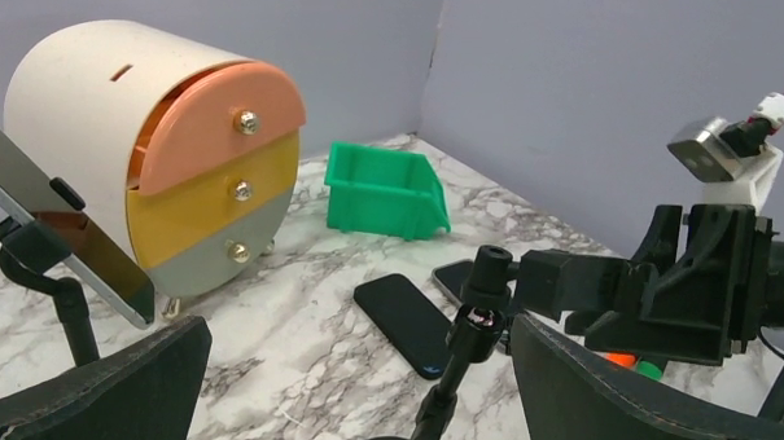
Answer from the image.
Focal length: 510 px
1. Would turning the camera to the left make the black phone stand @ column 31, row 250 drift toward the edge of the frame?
no
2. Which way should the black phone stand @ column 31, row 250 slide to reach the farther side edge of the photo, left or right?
right
